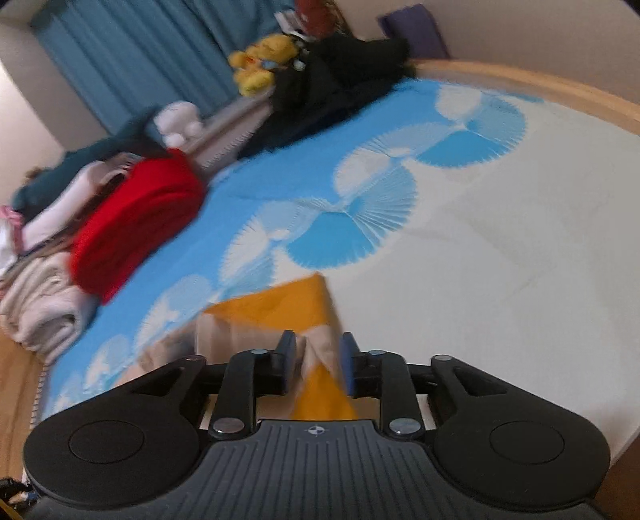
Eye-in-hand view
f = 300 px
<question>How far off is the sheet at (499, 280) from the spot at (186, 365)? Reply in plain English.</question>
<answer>It's about 31.3 cm.</answer>
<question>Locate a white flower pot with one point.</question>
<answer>I don't see a white flower pot.</answer>
